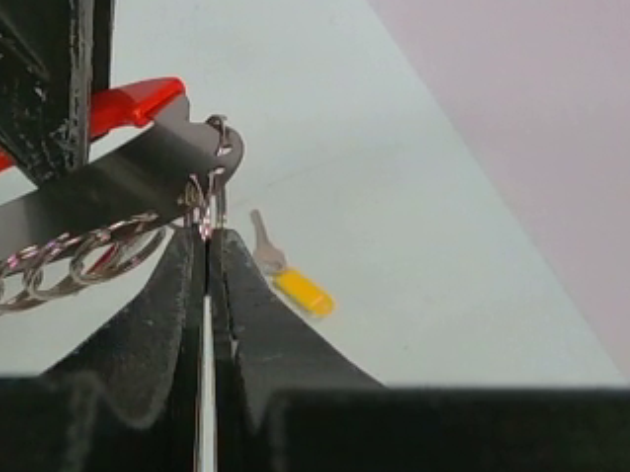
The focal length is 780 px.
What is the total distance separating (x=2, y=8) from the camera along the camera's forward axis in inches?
6.60

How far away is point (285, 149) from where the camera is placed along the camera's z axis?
0.619m

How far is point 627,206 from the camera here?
2.279 ft

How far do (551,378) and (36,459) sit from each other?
0.678 metres

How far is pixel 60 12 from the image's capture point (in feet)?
0.557

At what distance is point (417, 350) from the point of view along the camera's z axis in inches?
23.51

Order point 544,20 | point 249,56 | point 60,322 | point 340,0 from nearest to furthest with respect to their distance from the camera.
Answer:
point 60,322
point 249,56
point 544,20
point 340,0

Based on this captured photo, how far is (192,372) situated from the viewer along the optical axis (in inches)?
3.32

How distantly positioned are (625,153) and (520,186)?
101mm

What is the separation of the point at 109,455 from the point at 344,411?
0.015 metres

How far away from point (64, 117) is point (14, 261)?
46 mm

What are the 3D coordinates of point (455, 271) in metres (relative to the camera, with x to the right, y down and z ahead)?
(0.114, 0.028, 0.668)

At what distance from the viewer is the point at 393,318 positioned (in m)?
0.597

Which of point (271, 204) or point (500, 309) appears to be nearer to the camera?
point (271, 204)

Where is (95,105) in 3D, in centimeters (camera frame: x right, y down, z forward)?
(-5.9, -3.5, 20.1)

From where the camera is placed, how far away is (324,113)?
67.0 centimetres

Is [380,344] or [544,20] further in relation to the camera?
[544,20]

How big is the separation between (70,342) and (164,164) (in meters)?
0.286

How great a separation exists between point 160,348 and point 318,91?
0.611 meters

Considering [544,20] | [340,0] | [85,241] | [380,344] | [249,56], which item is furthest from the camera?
[340,0]

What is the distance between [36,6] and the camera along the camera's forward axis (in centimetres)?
16.8

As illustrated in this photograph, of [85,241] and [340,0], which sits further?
[340,0]

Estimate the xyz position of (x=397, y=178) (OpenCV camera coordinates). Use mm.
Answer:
(70, -51, 685)
